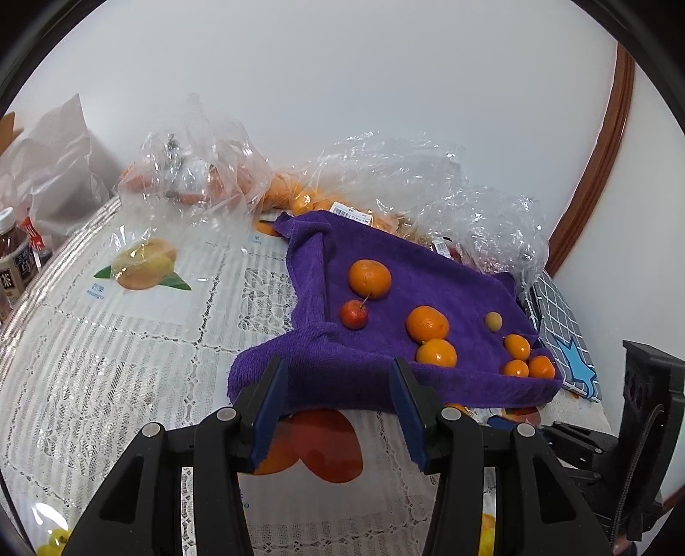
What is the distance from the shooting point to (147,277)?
0.552 ft

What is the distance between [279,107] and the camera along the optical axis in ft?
1.063

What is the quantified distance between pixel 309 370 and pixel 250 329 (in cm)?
6.4

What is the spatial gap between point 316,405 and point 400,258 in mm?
239

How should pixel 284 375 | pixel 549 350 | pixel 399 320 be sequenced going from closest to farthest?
1. pixel 284 375
2. pixel 399 320
3. pixel 549 350

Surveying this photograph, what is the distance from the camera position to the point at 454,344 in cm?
25.6

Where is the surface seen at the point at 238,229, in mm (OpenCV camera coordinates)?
(-110, -73, 267)

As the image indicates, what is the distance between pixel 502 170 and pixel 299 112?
43.2cm

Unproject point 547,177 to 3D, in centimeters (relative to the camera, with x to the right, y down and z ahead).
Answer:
(52.8, -30.2, 45.7)

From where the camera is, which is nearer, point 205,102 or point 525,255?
point 205,102

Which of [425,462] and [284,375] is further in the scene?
[284,375]

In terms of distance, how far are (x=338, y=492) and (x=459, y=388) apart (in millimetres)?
117

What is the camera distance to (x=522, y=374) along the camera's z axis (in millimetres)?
223

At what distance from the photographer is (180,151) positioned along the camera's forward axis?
0.702 ft

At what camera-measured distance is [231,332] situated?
171 millimetres

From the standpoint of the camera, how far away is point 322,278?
7.82 inches

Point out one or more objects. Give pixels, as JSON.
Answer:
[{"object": "tablecloth", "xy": [107, 342]}, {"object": "bottle", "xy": [13, 256]}]

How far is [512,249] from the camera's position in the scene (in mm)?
389
